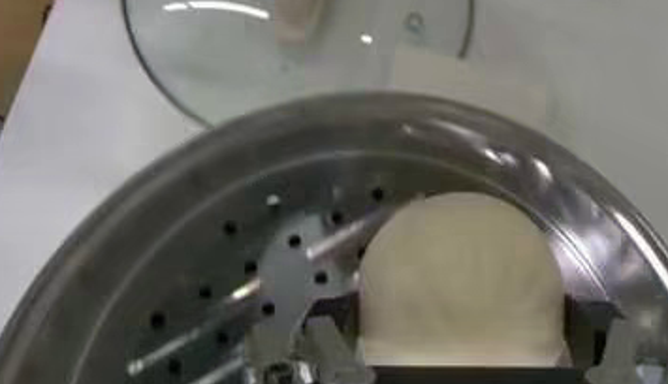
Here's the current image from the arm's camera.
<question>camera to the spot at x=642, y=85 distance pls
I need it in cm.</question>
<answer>50.4</answer>
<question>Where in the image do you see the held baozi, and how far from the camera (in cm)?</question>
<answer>x=461, y=285, 22.1cm</answer>
